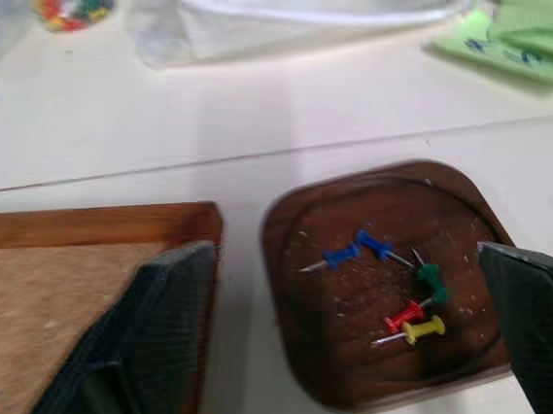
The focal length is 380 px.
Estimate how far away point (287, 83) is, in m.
0.25
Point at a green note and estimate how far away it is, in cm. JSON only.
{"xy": [468, 43], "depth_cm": 25.0}
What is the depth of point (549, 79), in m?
0.23
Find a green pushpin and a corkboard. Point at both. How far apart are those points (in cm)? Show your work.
Green pushpin: pixel (428, 272), depth ≈ 15.8 cm
Corkboard: pixel (334, 371), depth ≈ 14.1 cm
Offset in the image plane ≈ 5.4 cm
Depth offset = 15.8 - 14.1 = 1.7 cm
Straight-line distance = √(offset in the image plane² + depth offset²) = √(5.4² + 1.7²) = 5.7 cm
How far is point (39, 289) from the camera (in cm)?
16.5
